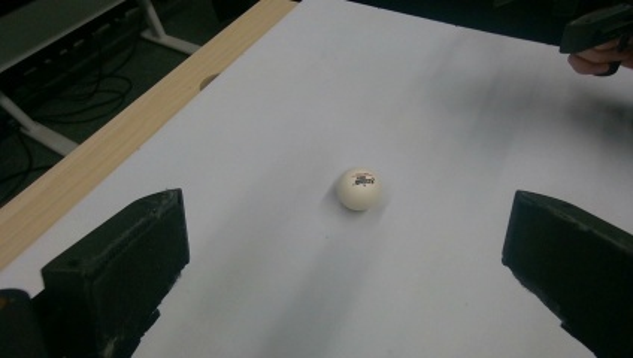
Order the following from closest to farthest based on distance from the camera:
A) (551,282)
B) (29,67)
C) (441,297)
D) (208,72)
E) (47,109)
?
(551,282)
(441,297)
(208,72)
(47,109)
(29,67)

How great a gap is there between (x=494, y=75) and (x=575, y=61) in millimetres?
100

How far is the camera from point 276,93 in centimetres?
41.7

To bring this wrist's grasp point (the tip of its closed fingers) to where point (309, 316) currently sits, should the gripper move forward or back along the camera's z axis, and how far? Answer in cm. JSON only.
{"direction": "forward", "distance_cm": 14.9}

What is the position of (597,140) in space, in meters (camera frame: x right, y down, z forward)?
(0.304, -0.042, 0.348)

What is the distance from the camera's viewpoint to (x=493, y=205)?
12.27 inches

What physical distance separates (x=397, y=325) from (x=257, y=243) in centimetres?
13.9

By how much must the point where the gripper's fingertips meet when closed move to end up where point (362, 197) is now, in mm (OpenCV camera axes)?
(30, 9, 172)

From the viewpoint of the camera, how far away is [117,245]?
2.41 inches

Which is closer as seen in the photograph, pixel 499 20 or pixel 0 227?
pixel 0 227

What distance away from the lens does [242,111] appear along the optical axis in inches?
15.87

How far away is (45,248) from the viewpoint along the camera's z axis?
0.309m

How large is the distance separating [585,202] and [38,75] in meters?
2.203

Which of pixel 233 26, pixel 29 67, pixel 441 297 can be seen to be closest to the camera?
pixel 441 297

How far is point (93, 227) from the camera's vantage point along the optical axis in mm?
319

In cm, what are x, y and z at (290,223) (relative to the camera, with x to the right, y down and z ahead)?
(-2.5, 4.2, 31.2)

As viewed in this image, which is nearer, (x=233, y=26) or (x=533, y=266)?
(x=533, y=266)

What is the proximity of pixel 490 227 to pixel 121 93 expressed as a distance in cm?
170.9

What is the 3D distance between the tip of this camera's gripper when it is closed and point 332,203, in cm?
20.9

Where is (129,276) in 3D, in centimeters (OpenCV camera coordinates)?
(-3.7, 1.9, 6.3)

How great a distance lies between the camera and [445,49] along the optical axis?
0.449m

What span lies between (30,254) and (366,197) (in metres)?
0.322

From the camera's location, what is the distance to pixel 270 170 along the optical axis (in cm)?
34.8

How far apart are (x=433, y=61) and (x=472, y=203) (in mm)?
219

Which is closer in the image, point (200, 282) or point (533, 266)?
point (533, 266)

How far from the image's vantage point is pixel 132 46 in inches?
68.45

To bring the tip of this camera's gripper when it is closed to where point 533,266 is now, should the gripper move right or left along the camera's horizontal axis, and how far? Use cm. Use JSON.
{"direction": "right", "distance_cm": 4.0}
